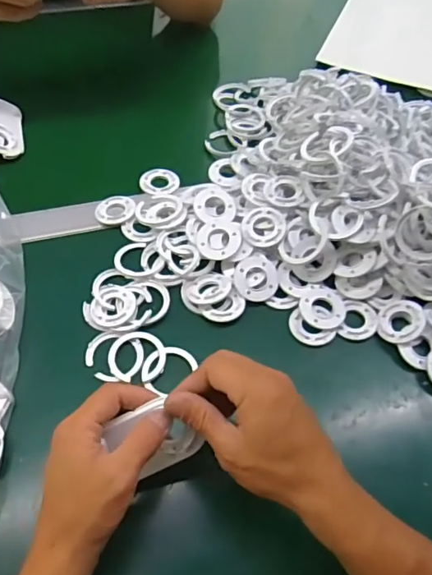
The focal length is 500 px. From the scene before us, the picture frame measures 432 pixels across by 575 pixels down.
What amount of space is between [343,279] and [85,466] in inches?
12.43

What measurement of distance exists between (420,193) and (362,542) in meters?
0.32

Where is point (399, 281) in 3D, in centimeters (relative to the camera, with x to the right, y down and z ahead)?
(17.6, -0.5, 49.3)

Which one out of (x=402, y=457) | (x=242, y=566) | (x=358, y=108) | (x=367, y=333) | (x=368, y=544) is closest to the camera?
(x=368, y=544)

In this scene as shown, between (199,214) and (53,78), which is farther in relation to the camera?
(53,78)

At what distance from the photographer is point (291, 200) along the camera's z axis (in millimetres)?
515

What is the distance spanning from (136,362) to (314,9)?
68.2 cm

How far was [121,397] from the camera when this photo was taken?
0.35m

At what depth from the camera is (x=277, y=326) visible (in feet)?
1.60

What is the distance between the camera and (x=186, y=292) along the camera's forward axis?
0.49 meters

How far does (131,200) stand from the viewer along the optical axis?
1.797 feet

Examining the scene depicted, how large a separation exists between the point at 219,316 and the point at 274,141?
0.23 m

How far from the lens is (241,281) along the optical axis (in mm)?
493

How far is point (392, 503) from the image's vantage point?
407 millimetres

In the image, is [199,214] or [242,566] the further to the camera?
[199,214]

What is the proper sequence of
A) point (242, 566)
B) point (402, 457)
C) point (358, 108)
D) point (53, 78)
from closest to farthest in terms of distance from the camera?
point (242, 566), point (402, 457), point (358, 108), point (53, 78)

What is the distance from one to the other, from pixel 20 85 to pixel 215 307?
1.626ft

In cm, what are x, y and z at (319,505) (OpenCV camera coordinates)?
(6.4, 13.8, 31.1)

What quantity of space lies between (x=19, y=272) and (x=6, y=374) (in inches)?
4.08

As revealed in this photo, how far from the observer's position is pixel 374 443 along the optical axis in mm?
435

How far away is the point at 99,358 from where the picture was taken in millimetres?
446

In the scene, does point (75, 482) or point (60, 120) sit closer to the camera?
point (75, 482)

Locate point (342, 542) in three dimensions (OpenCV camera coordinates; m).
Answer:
(0.078, 0.158, 0.305)
